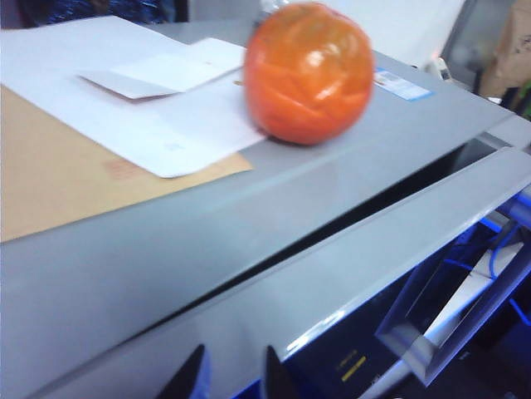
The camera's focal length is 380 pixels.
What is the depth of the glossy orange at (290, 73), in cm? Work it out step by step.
Real size ≈ 6.8 cm
Opposite edges: (244, 73), (372, 73)
Size in the image = 372 − 244 = 128 px
Depth = focal length × real size ÷ size in the image = 380 × 6.8 ÷ 128 = 20.2 cm
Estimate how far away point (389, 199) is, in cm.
22.3
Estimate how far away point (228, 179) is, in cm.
19.1
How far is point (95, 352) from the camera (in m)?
0.115
